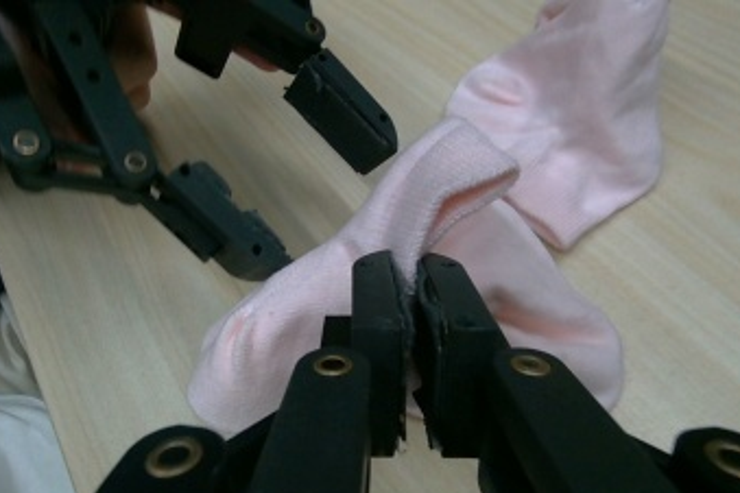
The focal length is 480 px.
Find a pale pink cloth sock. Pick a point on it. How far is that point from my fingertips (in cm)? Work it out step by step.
Where the fingertips would meet: at (399, 289), depth ≈ 11.2 cm
Pale pink cloth sock: at (559, 97), depth ≈ 18.2 cm
Ahead = object depth - fingertip depth = 18.2 - 11.2 = 7.0 cm
Right of the fingertips ≈ 6.7 cm
Down from the fingertips ≈ -7.0 cm
Total distance = sqrt(ahead^2 + right^2 + down^2) = sqrt(7.0^2 + 6.7^2 + (-7.0)^2) = 12.0 cm
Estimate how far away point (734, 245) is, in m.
0.165
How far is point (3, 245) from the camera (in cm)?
20.5
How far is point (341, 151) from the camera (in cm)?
16.9
